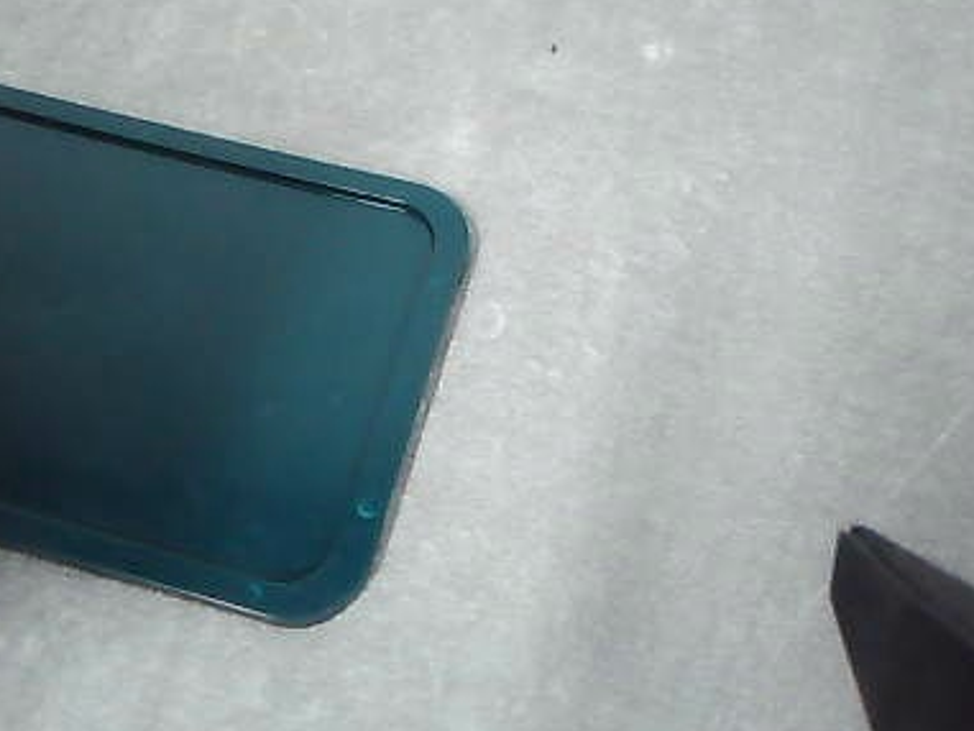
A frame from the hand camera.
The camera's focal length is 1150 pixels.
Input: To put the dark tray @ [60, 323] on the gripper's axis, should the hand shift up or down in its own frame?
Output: The gripper should go down.
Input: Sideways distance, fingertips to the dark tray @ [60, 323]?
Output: 121 millimeters left.
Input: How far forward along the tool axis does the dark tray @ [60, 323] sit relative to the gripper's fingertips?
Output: Looks like 264 millimeters.
